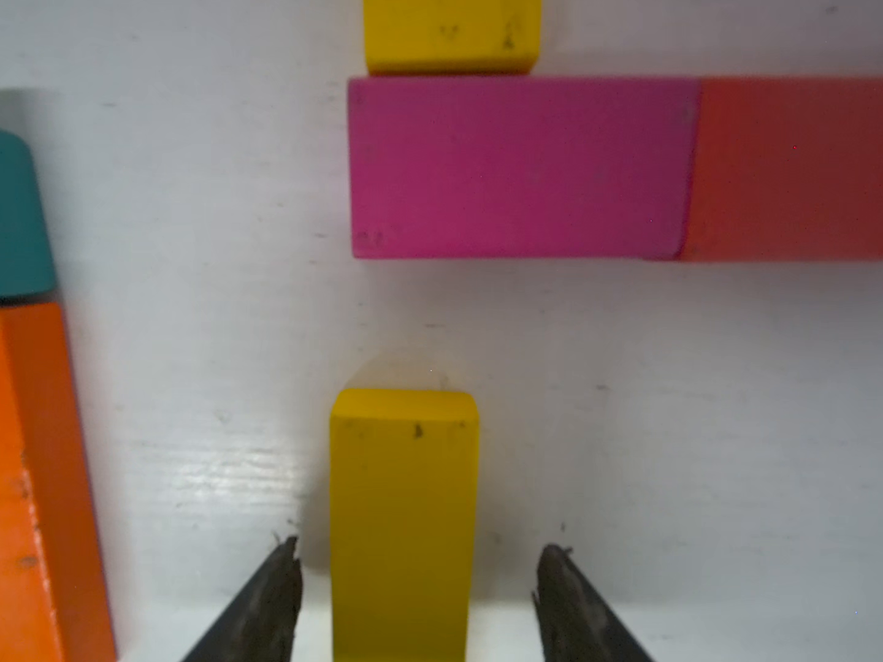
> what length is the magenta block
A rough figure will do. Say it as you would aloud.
Six centimetres
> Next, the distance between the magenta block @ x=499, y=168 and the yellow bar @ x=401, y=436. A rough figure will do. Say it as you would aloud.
Five centimetres
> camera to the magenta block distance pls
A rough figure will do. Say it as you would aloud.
Seven centimetres
